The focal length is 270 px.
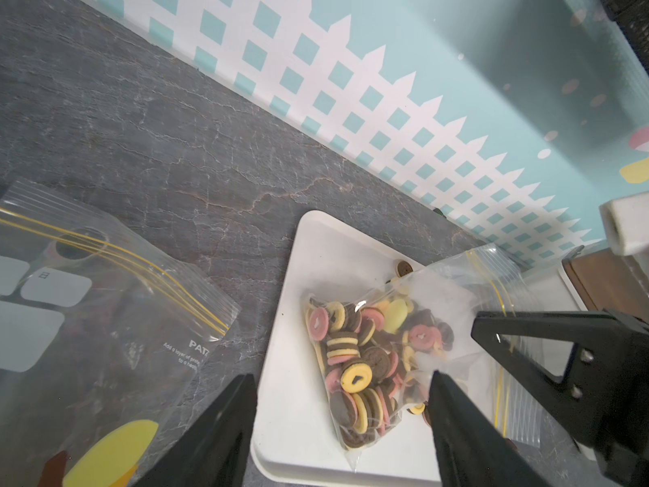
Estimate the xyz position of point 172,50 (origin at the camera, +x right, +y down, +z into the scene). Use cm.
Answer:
(-21.8, -26.1, 40.1)

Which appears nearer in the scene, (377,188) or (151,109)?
(151,109)

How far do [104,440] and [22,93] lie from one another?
294 millimetres

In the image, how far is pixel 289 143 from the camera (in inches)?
16.45

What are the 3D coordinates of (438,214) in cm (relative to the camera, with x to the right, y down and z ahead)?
(24.9, -5.8, 57.5)

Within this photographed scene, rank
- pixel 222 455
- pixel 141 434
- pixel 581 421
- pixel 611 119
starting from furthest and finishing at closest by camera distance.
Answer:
pixel 611 119
pixel 141 434
pixel 581 421
pixel 222 455

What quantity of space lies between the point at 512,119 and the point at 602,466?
0.47 metres

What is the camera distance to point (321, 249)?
361 millimetres

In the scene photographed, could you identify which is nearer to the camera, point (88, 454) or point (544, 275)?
point (88, 454)

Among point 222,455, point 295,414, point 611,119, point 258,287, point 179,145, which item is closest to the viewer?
point 222,455

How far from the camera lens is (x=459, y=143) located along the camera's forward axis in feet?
1.60

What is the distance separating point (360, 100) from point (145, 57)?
0.30 metres

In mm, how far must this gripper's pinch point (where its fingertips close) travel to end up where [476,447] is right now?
45

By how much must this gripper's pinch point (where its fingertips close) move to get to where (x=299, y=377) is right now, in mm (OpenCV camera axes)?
(-29, 78, 183)

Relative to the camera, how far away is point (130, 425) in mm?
174

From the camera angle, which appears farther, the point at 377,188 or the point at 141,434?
the point at 377,188

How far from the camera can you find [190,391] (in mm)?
234

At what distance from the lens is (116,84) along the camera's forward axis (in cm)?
31.2

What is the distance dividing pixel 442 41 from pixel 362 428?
0.45 meters

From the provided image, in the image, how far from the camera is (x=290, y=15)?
14.04 inches

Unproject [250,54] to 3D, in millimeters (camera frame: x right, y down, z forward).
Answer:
(-107, -258, 397)

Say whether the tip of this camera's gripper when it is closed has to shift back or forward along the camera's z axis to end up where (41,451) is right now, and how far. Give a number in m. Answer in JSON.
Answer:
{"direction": "forward", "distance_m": 0.045}

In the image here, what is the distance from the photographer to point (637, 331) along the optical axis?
13.3 cm

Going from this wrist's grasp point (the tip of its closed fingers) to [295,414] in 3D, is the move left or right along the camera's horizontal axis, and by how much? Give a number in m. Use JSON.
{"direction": "left", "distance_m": 0.032}

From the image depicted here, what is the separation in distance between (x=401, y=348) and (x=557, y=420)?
0.348 feet

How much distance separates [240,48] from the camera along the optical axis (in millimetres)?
393

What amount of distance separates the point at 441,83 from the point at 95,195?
18.13 inches
